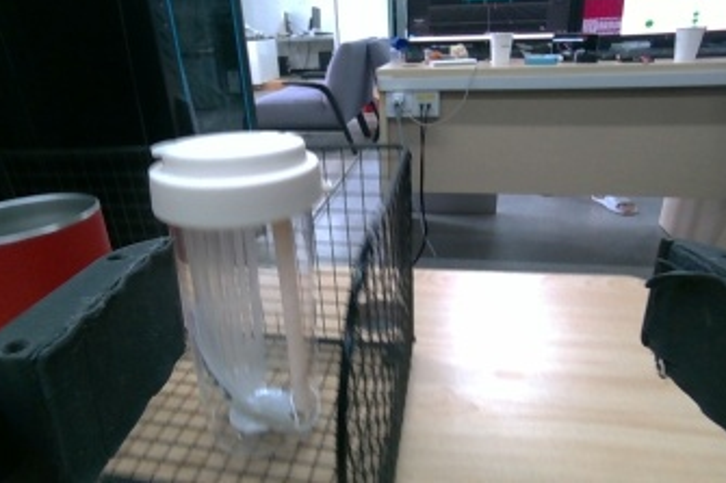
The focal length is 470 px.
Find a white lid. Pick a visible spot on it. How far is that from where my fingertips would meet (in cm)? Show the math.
Where the fingertips would meet: at (409, 250), depth ≈ 11.2 cm
White lid: at (232, 180), depth ≈ 21.4 cm
Ahead = object depth - fingertip depth = 21.4 - 11.2 = 10.2 cm
Right of the fingertips ≈ -7.2 cm
Down from the fingertips ≈ -2.6 cm
Distance = sqrt(ahead^2 + right^2 + down^2) = sqrt(10.2^2 + (-7.2)^2 + (-2.6)^2) = 12.8 cm
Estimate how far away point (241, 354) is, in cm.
24.3
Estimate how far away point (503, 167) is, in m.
1.56
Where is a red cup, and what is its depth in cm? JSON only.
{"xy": [9, 250], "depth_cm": 24.2}
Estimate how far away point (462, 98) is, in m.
1.48
